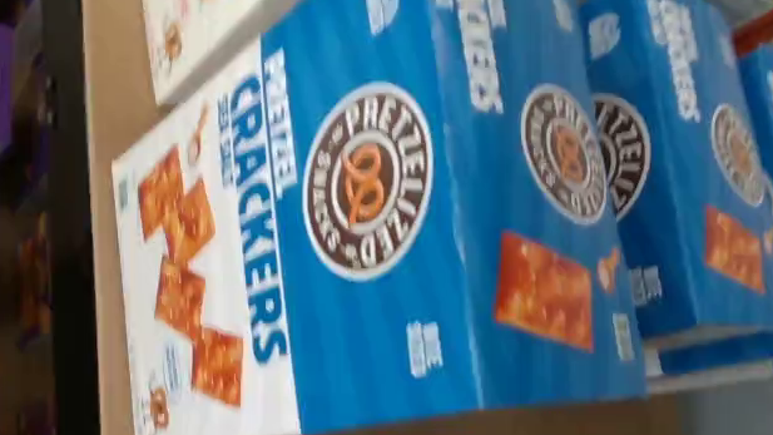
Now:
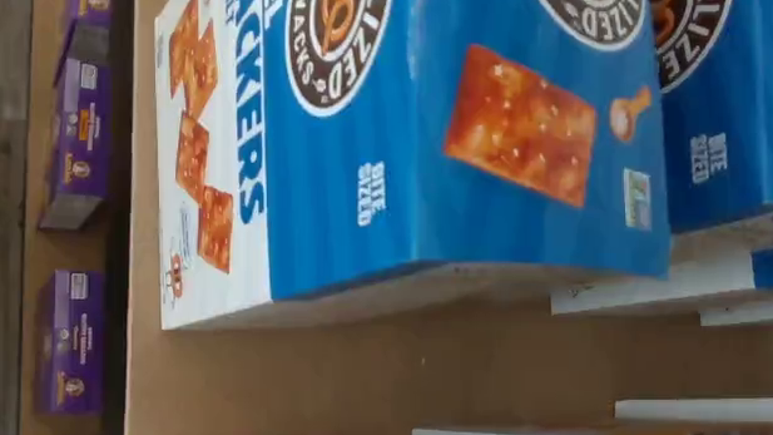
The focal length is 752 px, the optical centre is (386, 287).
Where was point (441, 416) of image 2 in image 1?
out of view
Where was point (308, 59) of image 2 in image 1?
[333, 229]
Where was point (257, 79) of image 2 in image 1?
[269, 238]
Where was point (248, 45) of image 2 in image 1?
[255, 207]
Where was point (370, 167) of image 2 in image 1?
[420, 327]
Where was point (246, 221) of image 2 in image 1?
[262, 362]
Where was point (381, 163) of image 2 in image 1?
[434, 325]
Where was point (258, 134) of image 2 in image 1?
[275, 286]
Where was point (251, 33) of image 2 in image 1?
[257, 197]
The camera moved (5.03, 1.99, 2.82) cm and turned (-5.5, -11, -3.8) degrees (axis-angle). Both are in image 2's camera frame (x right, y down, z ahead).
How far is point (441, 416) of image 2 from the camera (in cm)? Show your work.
Match in image 1: out of view, so can't triangulate
Depth: about 39.1 cm
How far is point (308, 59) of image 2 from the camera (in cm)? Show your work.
Match in image 1: (333, 229)
Lens distortion: small
Corrected for the turn = (333, 229) rotated by (5.5, 11, 3.8) degrees = (485, 156)
Parallax in x = 485 - 308 = 177 px
Pixels from centre = 485 - 386 = 99 px
Depth = (focal length * move right - pixels from centre * move ahead) / parallax = (752 * 5.03 - 99 * 2.82) / 177 = (3782.56 - 279.18) / 177 = 3503.38 / 177 = 19.8 cm
